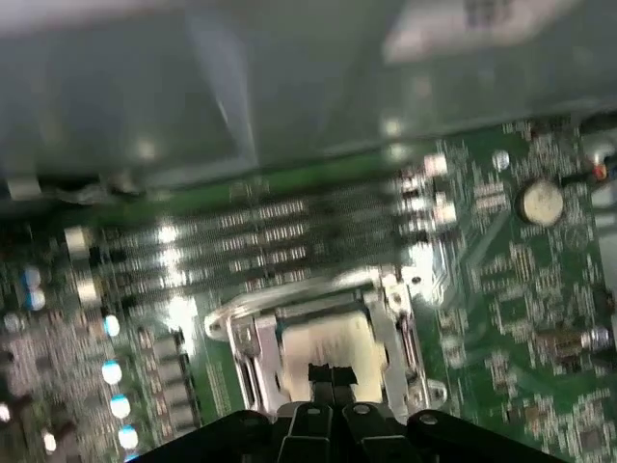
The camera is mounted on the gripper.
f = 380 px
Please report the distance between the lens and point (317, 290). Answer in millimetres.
173 millimetres
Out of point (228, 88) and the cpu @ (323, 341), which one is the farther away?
the cpu @ (323, 341)
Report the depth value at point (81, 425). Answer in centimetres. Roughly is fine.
17 centimetres
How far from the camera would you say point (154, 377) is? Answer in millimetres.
170 millimetres
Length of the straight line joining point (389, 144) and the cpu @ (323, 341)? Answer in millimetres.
94 millimetres
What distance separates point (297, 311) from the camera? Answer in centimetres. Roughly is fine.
17 centimetres
